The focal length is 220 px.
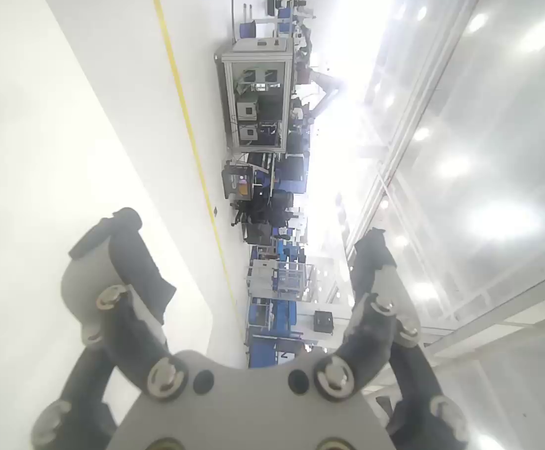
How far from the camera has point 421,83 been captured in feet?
15.603

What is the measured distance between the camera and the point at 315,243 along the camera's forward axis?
6.935m

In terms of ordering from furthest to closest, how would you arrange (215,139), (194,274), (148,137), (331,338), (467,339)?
(331,338)
(467,339)
(215,139)
(194,274)
(148,137)

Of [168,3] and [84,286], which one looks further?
[168,3]

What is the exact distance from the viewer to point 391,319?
0.264ft

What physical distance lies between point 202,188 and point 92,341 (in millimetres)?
2552

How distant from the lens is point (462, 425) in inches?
2.58

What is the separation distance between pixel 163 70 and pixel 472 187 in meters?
4.860

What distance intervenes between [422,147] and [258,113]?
12.865 ft

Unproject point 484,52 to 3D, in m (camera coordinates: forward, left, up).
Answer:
(3.831, -3.397, 2.789)

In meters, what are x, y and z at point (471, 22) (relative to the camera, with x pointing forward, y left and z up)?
(4.024, -3.366, 3.466)

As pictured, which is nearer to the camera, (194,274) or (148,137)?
(148,137)

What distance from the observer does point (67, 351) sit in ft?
0.860

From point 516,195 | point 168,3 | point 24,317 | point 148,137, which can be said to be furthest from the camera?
point 516,195

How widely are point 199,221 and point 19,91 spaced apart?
2.319 metres

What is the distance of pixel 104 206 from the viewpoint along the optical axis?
30.4 centimetres

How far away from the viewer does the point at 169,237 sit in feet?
1.646

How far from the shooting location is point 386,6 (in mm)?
5228

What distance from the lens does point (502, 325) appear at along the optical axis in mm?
3688

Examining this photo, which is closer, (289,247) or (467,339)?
(467,339)

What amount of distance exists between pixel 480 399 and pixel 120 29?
20.467 ft

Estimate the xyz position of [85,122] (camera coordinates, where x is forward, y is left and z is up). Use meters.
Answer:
(0.265, 0.242, 0.132)

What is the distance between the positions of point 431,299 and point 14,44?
19.820ft
